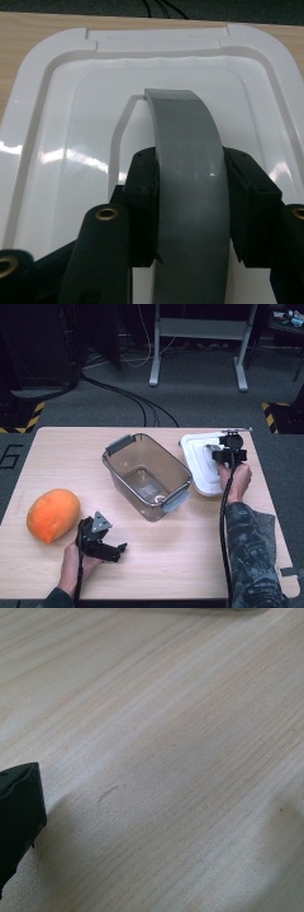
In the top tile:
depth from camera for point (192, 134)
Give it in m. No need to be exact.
Around 0.10 m
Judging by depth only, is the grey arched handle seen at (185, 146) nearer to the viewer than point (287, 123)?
Yes
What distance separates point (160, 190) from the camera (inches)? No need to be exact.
Around 3 in
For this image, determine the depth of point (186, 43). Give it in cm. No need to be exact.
Around 23 cm
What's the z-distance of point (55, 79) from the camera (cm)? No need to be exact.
Around 23 cm
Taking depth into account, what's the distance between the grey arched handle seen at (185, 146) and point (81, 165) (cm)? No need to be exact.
Around 11 cm
